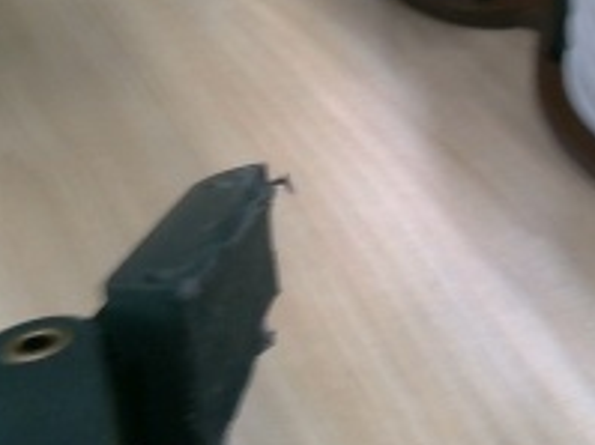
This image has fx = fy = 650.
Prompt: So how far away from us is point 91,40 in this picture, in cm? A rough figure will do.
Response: Looks like 28 cm.

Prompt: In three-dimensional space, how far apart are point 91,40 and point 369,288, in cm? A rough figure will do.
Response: That's roughly 16 cm.

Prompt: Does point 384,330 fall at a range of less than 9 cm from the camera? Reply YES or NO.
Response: NO

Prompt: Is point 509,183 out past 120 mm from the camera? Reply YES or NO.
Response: YES

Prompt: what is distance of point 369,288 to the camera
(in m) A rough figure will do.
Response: It's roughly 0.20 m from the lens.

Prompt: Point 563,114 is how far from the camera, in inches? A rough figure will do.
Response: Point 563,114 sits about 7 in away.

